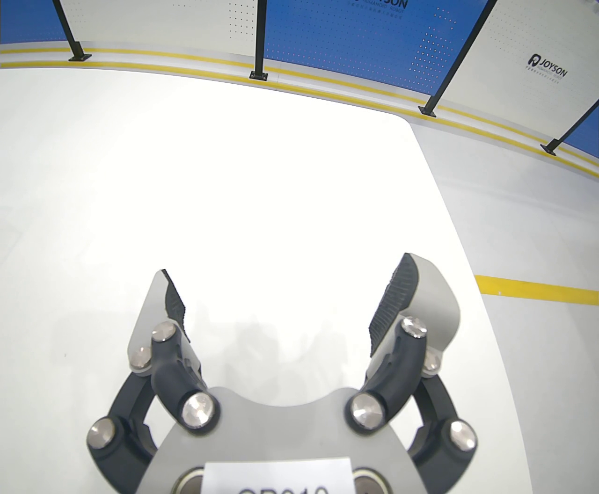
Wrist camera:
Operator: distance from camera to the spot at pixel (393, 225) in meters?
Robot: That's 0.291 metres.
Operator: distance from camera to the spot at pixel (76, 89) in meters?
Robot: That's 0.359 metres.
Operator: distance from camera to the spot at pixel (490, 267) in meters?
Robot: That's 1.089 metres.
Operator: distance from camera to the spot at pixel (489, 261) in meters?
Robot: That's 1.109 metres.
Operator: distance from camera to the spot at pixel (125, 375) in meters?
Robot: That's 0.161 metres.
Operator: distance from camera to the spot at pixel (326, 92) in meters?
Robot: That's 1.683 metres.
